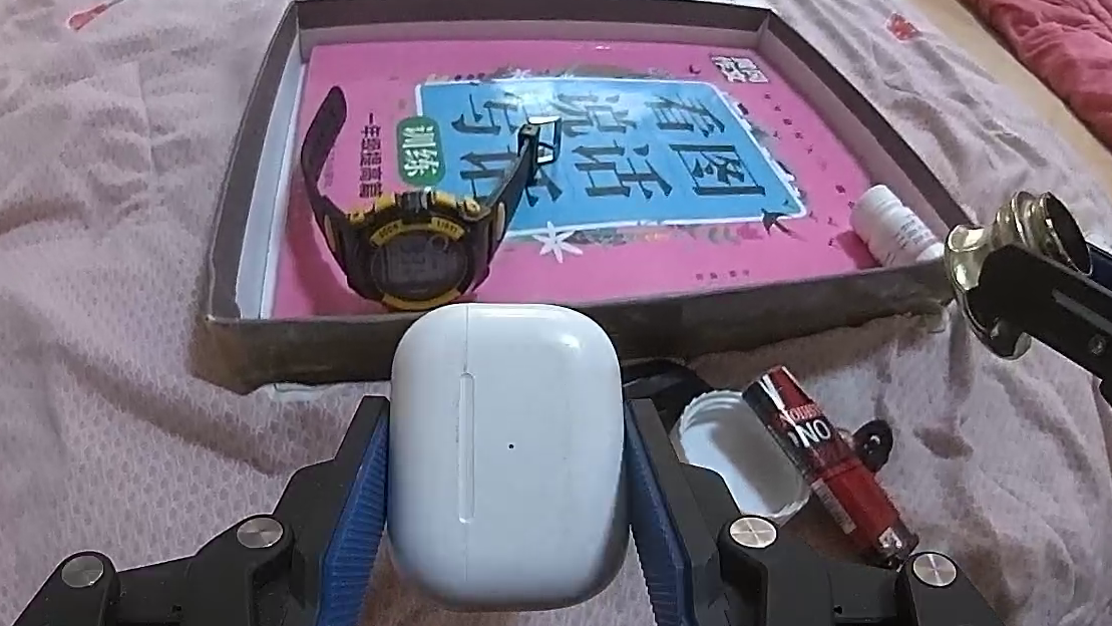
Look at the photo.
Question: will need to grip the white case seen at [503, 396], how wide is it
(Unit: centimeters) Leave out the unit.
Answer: 4.1

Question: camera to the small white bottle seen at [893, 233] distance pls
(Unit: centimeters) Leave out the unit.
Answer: 22.6

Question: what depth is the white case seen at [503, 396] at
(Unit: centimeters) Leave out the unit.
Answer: 10.7

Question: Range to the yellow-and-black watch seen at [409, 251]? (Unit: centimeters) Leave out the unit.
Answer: 18.7

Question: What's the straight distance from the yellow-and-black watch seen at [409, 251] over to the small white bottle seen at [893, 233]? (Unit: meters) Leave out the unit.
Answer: 0.196

